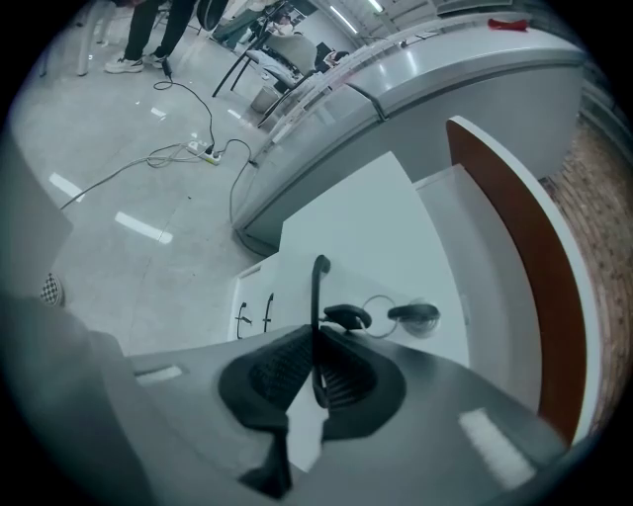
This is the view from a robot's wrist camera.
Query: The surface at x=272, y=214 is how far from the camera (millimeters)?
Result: From the viewpoint of this photo, the surface at x=272, y=214 is 545 mm away.
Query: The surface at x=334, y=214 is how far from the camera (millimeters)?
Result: From the viewpoint of this photo, the surface at x=334, y=214 is 152 mm away.
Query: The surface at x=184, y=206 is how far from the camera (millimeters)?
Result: From the viewpoint of this photo, the surface at x=184, y=206 is 496 mm away.
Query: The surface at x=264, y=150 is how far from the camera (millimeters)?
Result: From the viewpoint of this photo, the surface at x=264, y=150 is 791 mm away.
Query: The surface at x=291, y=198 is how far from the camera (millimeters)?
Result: From the viewpoint of this photo, the surface at x=291, y=198 is 471 mm away.
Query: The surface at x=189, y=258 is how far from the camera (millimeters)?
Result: From the viewpoint of this photo, the surface at x=189, y=258 is 472 mm away.
